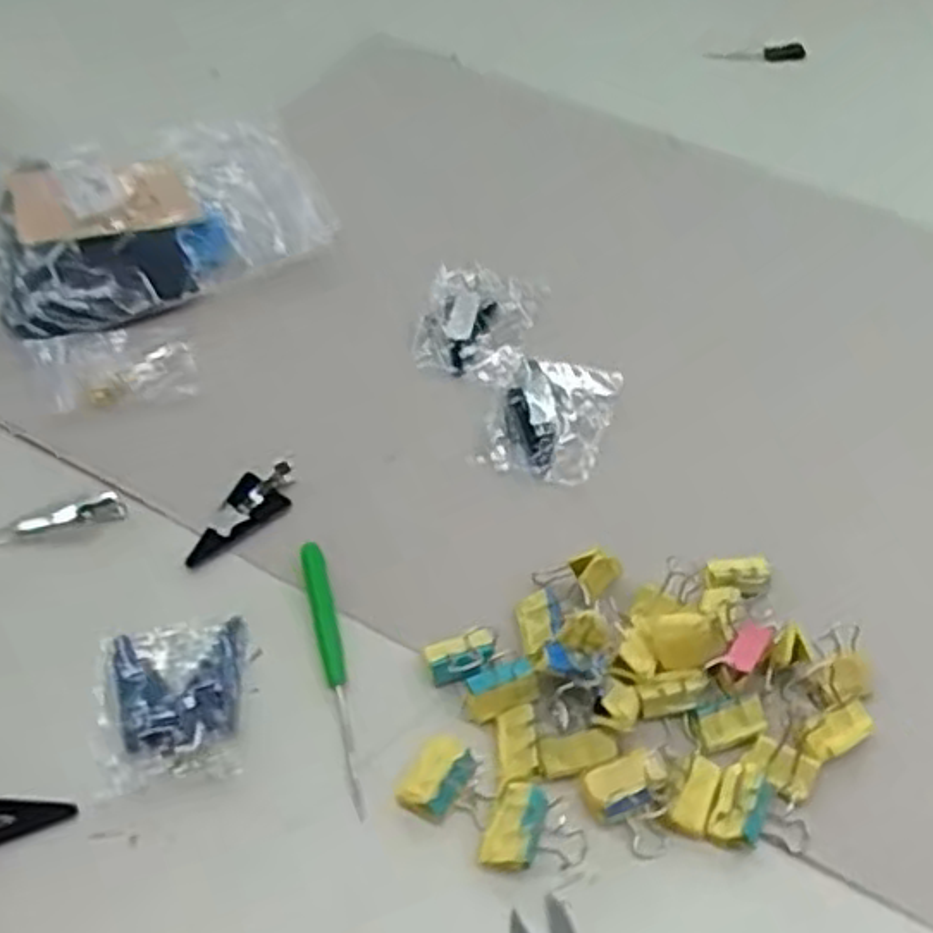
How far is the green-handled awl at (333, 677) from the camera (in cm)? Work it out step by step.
Edge pixels: (304, 543), (364, 815)
Physical size ≈ 11.0 cm
Size in pixels = √((364 − 304)² + (815 − 543)²) = 279 px
Focal length ≈ 990 px
Depth = focal length × physical size ÷ size in pixels = 990 × 11.0 ÷ 279 = 39.0 cm
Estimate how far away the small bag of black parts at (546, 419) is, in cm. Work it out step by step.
Edge pixels: (494, 387), (614, 412)
Physical size ≈ 5.8 cm
Size in pixels = √((614 − 494)² + (412 − 387)²) = 123 px
Depth = focal length × physical size ÷ size in pixels = 990 × 5.8 ÷ 123 = 46.7 cm
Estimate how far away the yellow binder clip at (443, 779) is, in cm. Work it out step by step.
Edge pixels: (465, 741), (412, 815)
Physical size ≈ 3.3 cm
Size in pixels = √((465 − 412)² + (815 − 741)²) = 91 px
Depth = focal length × physical size ÷ size in pixels = 990 × 3.3 ÷ 91 = 35.9 cm
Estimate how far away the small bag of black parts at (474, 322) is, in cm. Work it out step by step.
Edge pixels: (417, 322), (532, 322)
Physical size ≈ 5.8 cm
Size in pixels = 532 − 417 = 115 px
Depth = focal length × physical size ÷ size in pixels = 990 × 5.8 ÷ 115 = 49.9 cm
